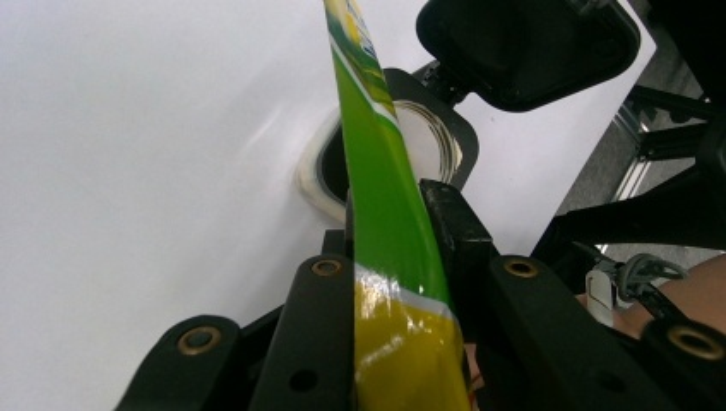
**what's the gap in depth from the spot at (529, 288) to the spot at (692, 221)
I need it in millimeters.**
310 millimeters

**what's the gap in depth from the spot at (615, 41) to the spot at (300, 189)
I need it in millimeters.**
118 millimeters

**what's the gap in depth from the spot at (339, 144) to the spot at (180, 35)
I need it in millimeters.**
47 millimeters

